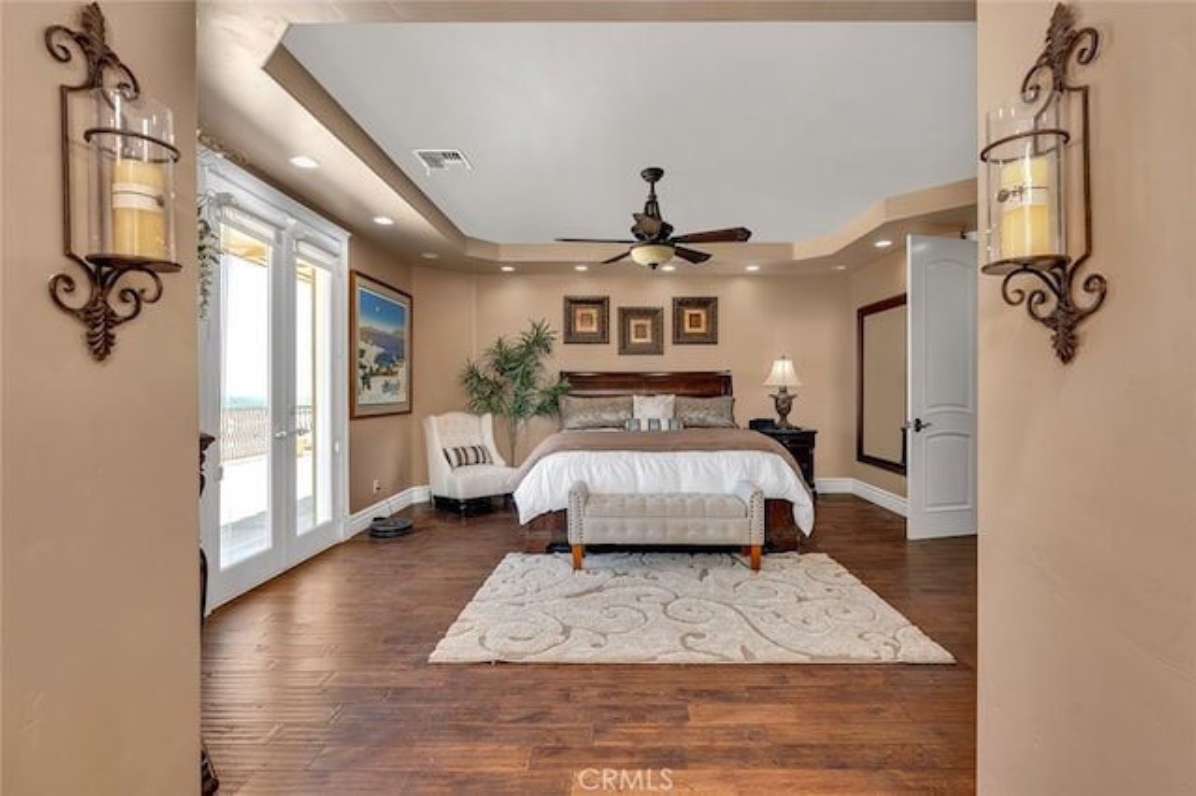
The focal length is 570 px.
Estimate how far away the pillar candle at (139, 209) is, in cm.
119.2
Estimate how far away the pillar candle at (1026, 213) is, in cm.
116.0
